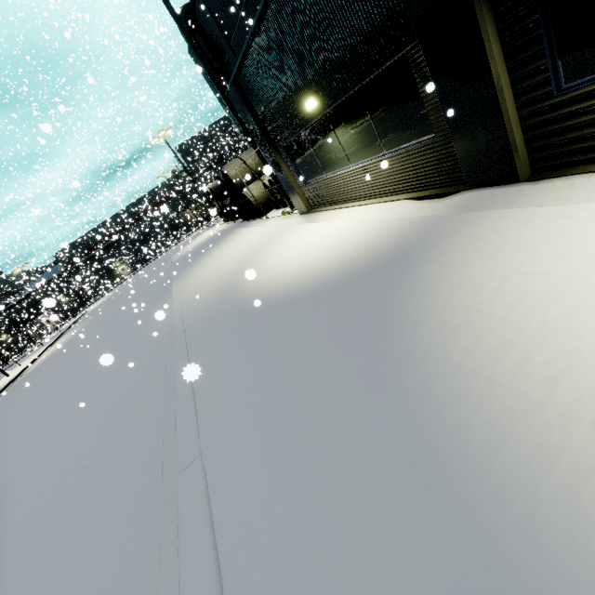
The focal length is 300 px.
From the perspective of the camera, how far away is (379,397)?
275cm

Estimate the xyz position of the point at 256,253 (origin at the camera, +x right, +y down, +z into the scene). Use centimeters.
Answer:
(-149, -159, 1071)

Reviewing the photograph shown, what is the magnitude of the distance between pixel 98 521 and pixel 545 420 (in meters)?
5.28

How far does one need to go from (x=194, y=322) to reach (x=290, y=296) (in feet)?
11.7

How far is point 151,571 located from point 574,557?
11.5ft

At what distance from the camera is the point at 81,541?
3.91 metres

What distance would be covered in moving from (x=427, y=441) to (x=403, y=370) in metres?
0.74

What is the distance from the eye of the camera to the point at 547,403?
197cm

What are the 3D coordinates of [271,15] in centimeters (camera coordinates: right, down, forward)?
(-59, -650, 685)

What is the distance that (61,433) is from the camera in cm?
772

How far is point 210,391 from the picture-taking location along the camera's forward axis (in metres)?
4.58

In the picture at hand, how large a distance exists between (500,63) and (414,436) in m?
4.91

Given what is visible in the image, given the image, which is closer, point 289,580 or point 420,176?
point 289,580

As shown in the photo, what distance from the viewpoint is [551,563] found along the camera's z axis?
1.43 m

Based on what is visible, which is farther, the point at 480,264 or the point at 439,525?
the point at 480,264

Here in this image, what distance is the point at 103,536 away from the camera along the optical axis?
147 inches

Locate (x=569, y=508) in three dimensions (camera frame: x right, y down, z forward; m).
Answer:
(1.41, 1.09, 1.54)

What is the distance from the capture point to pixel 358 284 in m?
4.66

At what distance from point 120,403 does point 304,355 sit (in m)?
5.60

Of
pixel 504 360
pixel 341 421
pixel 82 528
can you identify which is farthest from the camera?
pixel 82 528

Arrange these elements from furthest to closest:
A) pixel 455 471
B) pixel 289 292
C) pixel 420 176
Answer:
1. pixel 420 176
2. pixel 289 292
3. pixel 455 471

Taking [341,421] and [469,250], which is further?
[469,250]

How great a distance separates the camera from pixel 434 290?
3516mm
